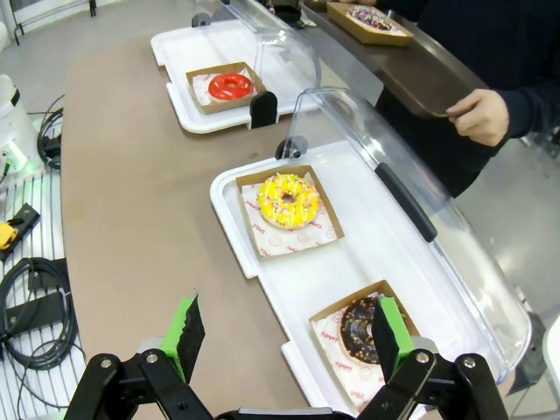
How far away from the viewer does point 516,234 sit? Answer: 1735 millimeters.
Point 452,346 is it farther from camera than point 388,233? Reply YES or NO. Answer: NO.
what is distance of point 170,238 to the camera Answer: 455 millimeters.
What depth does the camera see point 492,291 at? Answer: 279 millimeters.
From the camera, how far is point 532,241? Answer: 1724 millimeters.
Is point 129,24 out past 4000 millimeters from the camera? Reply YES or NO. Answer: NO.
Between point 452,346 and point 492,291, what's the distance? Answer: 175 millimeters.
